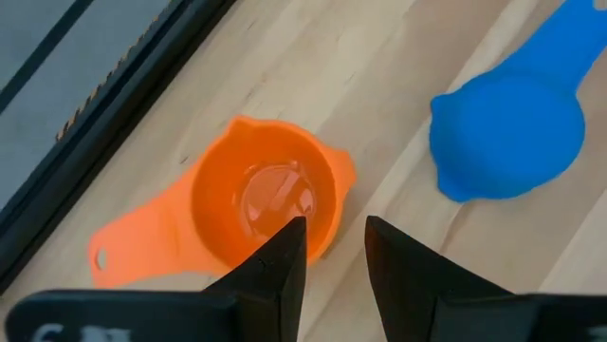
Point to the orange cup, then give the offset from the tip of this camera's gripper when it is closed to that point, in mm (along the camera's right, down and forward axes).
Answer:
(266, 201), offset (-31, -5, 52)

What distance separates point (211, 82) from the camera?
193 millimetres

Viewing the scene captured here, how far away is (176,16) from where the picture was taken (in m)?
0.183

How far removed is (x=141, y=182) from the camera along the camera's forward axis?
18.7 centimetres

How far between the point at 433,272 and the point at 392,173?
108mm

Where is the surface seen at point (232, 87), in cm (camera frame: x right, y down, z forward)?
(-4.6, -5.4, 19.1)

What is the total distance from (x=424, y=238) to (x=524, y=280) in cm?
5.2

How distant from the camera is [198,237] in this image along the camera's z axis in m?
0.137

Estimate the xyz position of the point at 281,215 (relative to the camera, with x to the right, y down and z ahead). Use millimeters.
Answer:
(-13, 21, 160)

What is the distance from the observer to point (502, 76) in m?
0.143

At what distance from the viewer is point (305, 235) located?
0.300 ft

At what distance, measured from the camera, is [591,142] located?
0.529 ft

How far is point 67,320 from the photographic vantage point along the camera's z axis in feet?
0.120

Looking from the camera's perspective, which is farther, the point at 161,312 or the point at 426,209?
the point at 426,209

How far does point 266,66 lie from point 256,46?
0.051 feet

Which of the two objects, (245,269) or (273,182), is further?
(273,182)

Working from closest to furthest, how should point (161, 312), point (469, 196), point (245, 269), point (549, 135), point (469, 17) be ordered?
point (161, 312), point (245, 269), point (549, 135), point (469, 196), point (469, 17)
